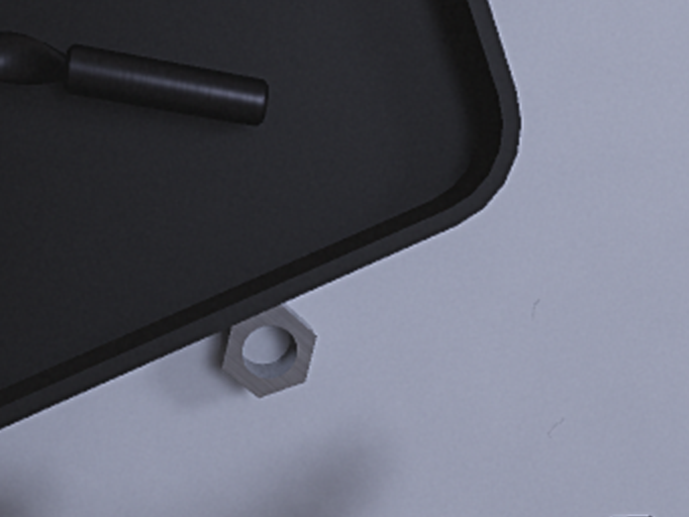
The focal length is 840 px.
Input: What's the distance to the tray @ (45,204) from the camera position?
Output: The tray @ (45,204) sits about 14.7 centimeters away.
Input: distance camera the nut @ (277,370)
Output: Around 16.0 centimeters.
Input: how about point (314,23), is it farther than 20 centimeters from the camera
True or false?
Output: false
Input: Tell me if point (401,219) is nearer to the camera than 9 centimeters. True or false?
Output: false
